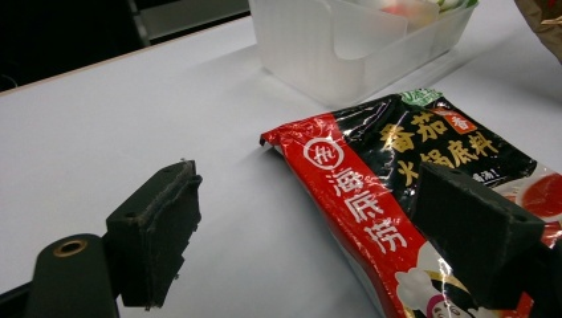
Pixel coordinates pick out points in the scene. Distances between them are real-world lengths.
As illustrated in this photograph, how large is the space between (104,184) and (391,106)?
0.723 ft

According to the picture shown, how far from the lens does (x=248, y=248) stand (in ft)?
0.560

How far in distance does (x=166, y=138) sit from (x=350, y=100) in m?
0.166

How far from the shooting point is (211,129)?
253mm

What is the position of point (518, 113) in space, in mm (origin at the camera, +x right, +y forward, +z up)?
(213, 255, 41)

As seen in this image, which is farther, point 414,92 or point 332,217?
point 414,92

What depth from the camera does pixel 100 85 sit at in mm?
318

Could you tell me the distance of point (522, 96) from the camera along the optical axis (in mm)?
273

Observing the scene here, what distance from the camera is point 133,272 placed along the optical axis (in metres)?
0.065

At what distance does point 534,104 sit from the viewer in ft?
0.865

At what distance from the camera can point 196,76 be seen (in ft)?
1.061

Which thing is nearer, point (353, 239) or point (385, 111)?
point (353, 239)

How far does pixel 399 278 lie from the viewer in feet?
0.407

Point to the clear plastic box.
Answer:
(312, 45)

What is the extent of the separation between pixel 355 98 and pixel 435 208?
19.8 centimetres

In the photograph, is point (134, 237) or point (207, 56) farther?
point (207, 56)

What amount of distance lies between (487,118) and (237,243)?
9.36 inches

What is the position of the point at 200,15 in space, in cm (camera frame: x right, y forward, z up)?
(-46.9, 167.2, 84.2)
